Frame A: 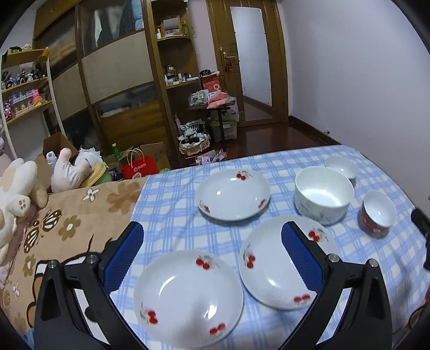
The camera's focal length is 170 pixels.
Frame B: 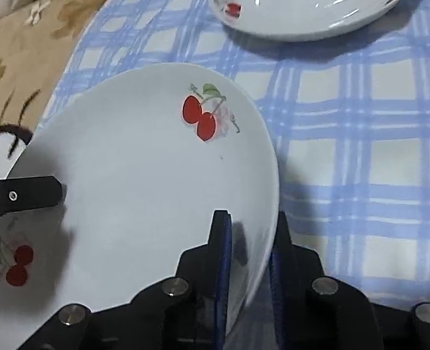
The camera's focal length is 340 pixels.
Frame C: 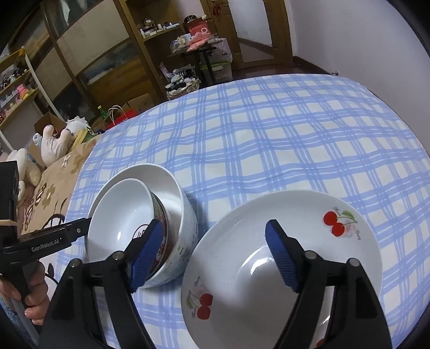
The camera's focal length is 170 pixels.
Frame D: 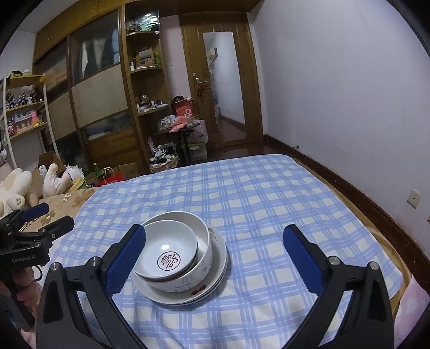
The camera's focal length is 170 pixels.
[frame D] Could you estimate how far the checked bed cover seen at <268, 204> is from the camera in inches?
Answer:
Maybe 15.6 inches.
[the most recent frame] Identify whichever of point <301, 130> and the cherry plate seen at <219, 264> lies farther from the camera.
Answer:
Point <301, 130>.
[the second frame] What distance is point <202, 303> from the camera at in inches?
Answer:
It's 3.2 inches away.
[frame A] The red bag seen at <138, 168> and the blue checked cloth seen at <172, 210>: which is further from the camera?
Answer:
The red bag is further.
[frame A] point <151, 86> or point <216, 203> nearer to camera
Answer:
point <216, 203>
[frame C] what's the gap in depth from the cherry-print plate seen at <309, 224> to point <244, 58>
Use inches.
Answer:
Approximately 56.3 inches.
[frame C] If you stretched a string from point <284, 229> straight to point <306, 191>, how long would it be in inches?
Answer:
Roughly 1.7 inches in a straight line.
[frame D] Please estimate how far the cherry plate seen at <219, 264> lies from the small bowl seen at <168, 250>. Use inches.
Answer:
Just about 3.6 inches.
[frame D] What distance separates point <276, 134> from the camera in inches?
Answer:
Looks like 78.9 inches.
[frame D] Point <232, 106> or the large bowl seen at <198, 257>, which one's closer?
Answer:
Going with the large bowl seen at <198, 257>.
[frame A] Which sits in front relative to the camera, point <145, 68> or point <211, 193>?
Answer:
It looks like point <211, 193> is nearer.
